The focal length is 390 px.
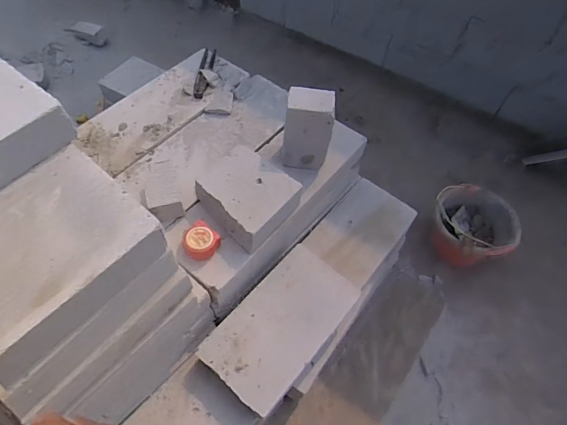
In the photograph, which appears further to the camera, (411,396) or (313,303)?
(411,396)

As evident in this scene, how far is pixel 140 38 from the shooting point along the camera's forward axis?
83.79 inches

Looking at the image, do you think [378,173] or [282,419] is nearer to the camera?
[282,419]

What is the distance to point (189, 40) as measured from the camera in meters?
2.176

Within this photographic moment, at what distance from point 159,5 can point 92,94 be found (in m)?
0.847

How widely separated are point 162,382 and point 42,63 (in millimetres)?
1853

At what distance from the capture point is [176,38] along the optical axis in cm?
216.7

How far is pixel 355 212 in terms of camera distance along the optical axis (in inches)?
45.41

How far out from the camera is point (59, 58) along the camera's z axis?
2.029 m

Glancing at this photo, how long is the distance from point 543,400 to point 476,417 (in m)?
0.237

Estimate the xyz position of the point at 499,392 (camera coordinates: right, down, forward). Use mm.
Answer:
(683, 570, 1238)

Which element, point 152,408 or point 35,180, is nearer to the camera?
point 35,180

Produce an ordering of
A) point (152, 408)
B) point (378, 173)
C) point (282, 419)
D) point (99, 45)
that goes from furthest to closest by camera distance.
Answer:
point (99, 45) > point (378, 173) > point (282, 419) > point (152, 408)

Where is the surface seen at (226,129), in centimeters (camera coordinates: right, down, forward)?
(-15.8, -22.9, 108.5)

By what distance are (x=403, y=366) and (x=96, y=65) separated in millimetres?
1986

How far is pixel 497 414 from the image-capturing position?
1.200 m

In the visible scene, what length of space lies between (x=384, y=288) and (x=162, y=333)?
81.6 centimetres

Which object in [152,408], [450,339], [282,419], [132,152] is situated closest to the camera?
[152,408]

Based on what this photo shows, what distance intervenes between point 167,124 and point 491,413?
1.294 m

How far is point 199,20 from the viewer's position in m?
2.292

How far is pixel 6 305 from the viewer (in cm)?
50.1

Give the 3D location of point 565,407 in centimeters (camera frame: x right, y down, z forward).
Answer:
(88.9, 61.6, 123.7)

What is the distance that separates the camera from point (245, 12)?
2358mm
